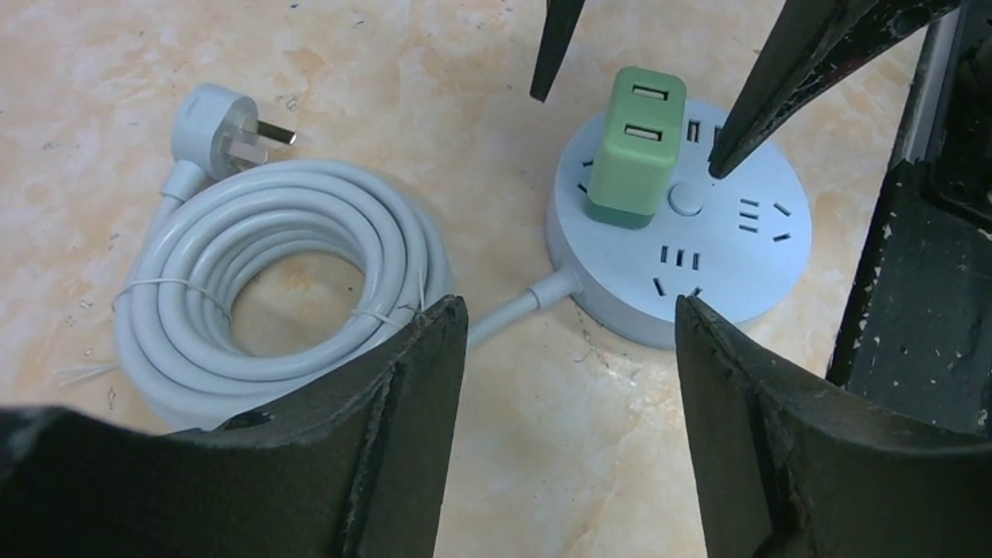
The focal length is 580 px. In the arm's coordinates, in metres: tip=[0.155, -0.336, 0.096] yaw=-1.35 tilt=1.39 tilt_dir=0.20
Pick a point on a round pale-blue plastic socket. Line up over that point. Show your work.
Round pale-blue plastic socket: at (771, 277)
Going straight down, the gripper lands at: (544, 395)
Error right in the image ≈ 0.086 m
Error up in the image ≈ 0.040 m
Image right, in the arm's axes = (cos(yaw), sin(yaw)) = (cos(-1.35), sin(-1.35)) = (0.219, -0.976)
Image up, in the arm's axes = (-sin(yaw), cos(yaw)) = (0.976, 0.219)
Move = error right × image right + error up × image up = 0.086 × (0.219, -0.976) + 0.040 × (0.976, 0.219) = (0.058, -0.075) m
Target = tip + move = (0.155, -0.336) + (0.058, -0.075) = (0.213, -0.411) m
Distance to move = √(0.058² + (-0.075)²) = 0.095 m
Lined up to begin with (within 0.02 m)? 0.095 ≥ 0.02, so no
